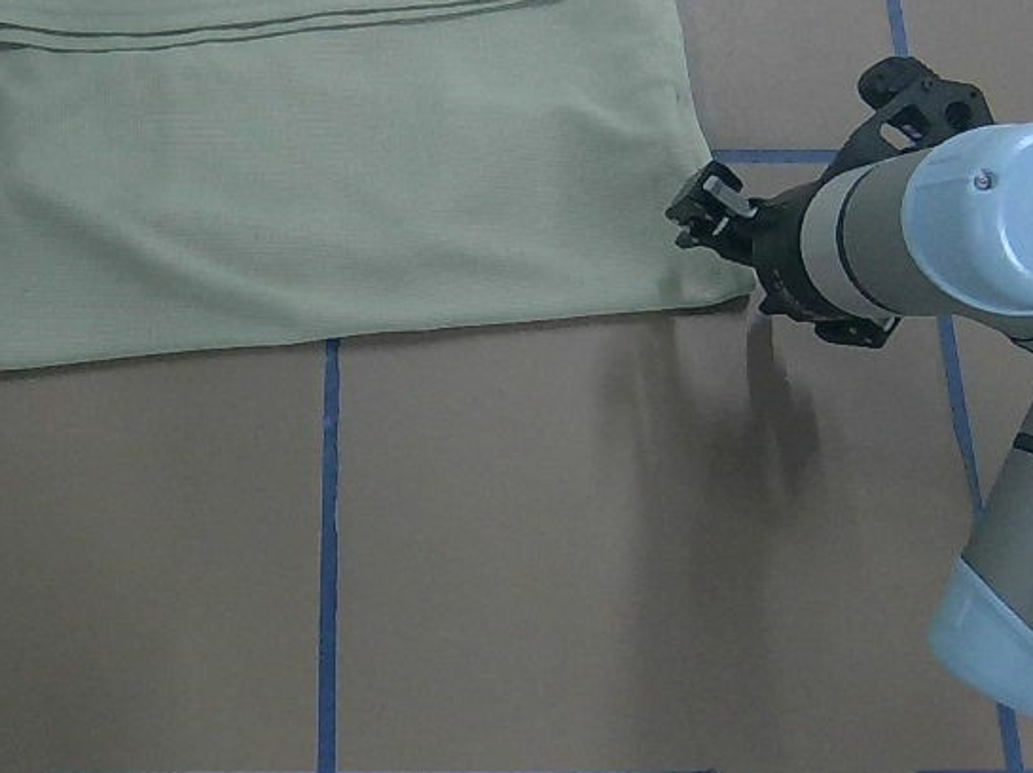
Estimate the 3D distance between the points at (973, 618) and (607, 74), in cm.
45.3
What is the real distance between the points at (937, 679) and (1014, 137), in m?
0.400
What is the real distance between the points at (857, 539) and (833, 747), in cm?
12.5
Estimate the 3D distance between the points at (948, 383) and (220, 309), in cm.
46.8
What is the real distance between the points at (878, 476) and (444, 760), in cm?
32.1
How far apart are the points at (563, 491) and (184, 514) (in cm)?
23.4
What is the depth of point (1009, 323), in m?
0.561
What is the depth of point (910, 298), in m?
0.591
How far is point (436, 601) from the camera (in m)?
0.795
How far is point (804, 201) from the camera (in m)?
0.675
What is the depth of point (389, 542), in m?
0.806
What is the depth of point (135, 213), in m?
0.860
